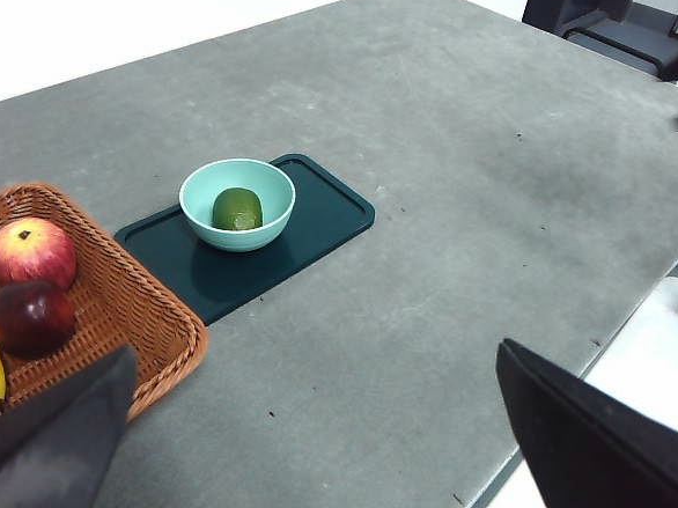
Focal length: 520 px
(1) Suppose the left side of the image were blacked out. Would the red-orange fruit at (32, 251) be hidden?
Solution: yes
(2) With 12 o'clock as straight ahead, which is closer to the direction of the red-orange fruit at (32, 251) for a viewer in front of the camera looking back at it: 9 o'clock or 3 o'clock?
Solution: 3 o'clock
